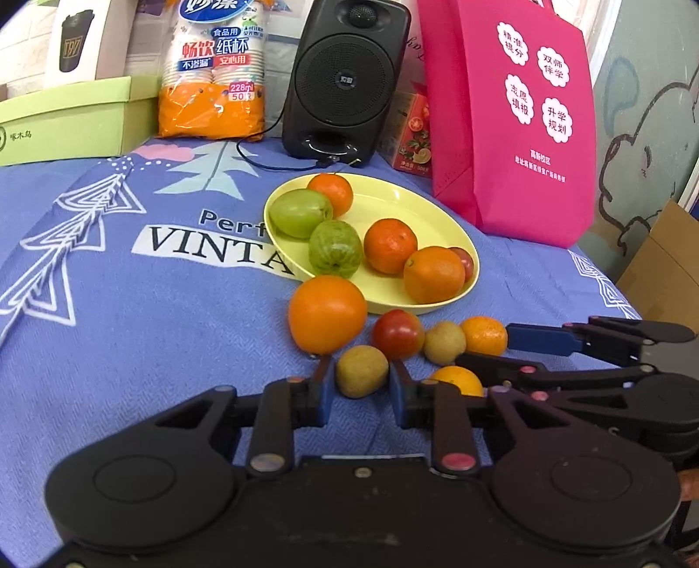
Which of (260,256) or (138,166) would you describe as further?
(138,166)

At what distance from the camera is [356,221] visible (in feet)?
0.953

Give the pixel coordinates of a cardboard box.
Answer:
(664, 262)

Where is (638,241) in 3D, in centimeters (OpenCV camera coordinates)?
(105.4, -17.9, 89.6)

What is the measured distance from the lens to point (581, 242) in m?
0.800

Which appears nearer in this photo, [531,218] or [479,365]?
[479,365]

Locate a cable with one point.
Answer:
[274,169]

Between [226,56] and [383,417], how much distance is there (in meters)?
0.422

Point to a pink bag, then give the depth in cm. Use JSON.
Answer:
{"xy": [511, 114], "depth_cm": 33.7}

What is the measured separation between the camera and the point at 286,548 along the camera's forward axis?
3.8cm

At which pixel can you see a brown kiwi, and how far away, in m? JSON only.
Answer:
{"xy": [361, 370], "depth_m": 0.144}

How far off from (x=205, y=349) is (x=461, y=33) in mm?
406

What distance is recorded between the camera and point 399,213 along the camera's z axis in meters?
0.330

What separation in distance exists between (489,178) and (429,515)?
34.5cm

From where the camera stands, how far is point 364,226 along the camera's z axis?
0.945 ft

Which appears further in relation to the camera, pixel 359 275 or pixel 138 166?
pixel 138 166

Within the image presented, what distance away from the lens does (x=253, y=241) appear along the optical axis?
23.0cm

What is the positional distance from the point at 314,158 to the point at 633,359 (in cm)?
38.8

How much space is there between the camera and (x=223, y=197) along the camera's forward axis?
0.854ft

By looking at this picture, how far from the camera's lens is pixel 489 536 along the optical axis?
3.9cm

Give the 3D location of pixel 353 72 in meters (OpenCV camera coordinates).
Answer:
(-0.010, -0.251, 0.320)

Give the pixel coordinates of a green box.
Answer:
(70, 118)

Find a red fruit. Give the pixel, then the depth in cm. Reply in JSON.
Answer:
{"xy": [396, 333], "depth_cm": 17.4}
